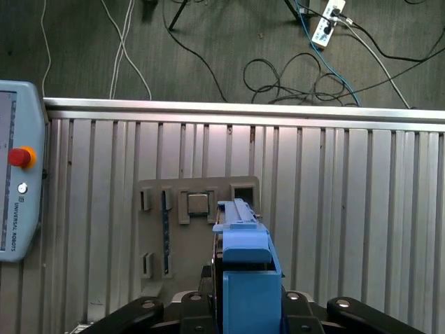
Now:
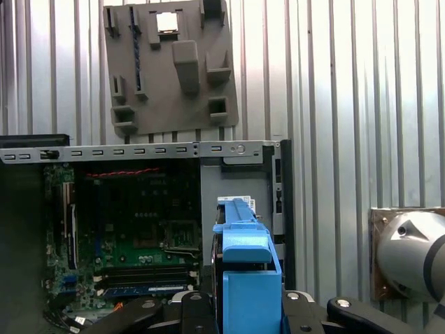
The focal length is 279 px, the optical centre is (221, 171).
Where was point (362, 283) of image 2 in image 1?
out of view
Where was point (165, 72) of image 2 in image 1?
[193, 250]
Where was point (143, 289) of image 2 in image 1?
out of view
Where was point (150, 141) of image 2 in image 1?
hidden
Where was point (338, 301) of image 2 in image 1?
on the gripper
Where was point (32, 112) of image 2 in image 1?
[66, 276]
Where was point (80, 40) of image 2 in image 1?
[114, 210]
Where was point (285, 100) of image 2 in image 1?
[312, 282]
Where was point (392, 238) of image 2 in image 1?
out of view
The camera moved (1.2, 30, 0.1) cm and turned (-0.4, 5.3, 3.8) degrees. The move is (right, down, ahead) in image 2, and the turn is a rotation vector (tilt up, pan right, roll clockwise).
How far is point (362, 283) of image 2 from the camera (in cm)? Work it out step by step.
Same point in image 1: out of view, so can't triangulate
Depth: about 48.8 cm
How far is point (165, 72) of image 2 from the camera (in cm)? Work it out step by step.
Same point in image 1: (193, 250)
Lens distortion: small
Without the rotation = (193, 250) rotated by (0.4, -5.3, -3.8) degrees = (172, 251)
Shift in y = 251 - 72 = 179 px
Pixels from centre = 251 - 171 = 80 px
Depth = (focal length * move down - pixels from centre * move ahead) / shift = (279 * 30 - 80 * 0.1) / 179 = (8370 - 8) / 179 = 8362 / 179 = 46.7 cm
